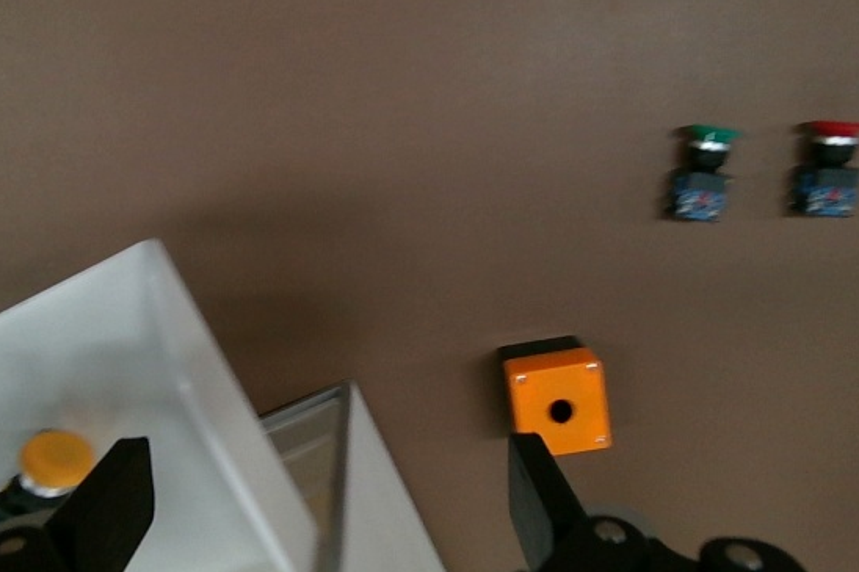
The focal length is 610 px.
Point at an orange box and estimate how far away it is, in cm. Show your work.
Pixel: (557, 390)
Opposite edges: (548, 341), (566, 454)
Apparent span = √((566 − 548)² + (454 − 341)²) = 114 px
True span ≈ 9.5 cm
Distance from the camera = focal length × true span / apparent span = 610 × 9.5 / 114 = 50.8 cm
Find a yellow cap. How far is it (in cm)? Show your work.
Pixel: (58, 458)
Opposite edges: (57, 431), (57, 488)
Apparent span = 488 − 431 = 57 px
True span ≈ 3.1 cm
Distance from the camera = focal length × true span / apparent span = 610 × 3.1 / 57 = 33.2 cm
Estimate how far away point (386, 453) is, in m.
0.56
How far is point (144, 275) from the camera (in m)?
0.32
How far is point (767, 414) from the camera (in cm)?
55.8
